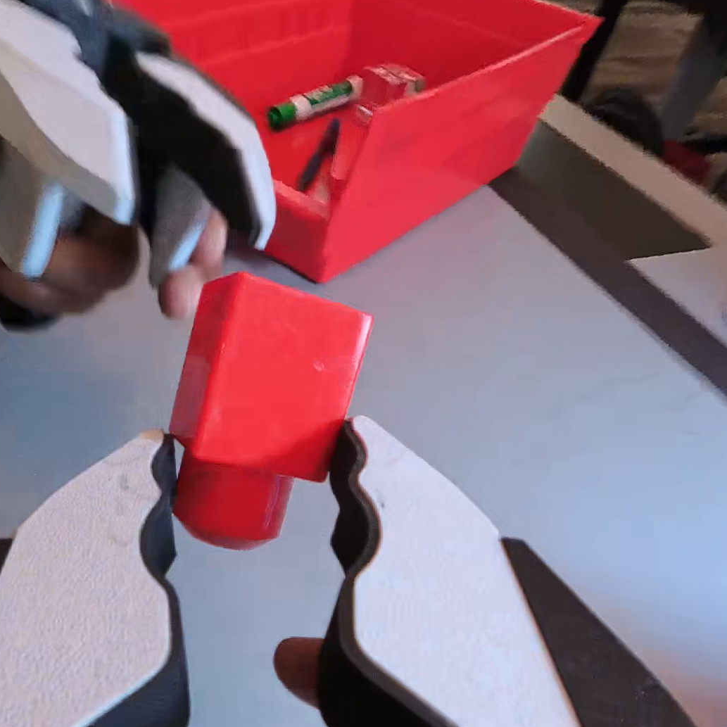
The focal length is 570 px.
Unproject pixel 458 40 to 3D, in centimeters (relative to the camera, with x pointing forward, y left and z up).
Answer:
(54.0, -6.4, 24.7)

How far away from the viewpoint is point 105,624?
0.217 feet

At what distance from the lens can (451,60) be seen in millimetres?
549

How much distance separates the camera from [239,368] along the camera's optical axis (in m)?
0.113

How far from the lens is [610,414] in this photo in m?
0.335

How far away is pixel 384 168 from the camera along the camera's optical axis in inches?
13.21

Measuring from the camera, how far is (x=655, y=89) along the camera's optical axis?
3.517m

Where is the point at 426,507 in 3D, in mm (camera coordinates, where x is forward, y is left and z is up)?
(100, -10, -27)

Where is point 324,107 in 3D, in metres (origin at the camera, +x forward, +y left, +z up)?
(0.543, 0.044, 0.210)

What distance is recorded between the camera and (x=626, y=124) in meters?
1.843

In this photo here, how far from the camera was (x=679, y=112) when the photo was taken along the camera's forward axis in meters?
2.337

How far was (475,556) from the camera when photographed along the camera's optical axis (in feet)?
0.292
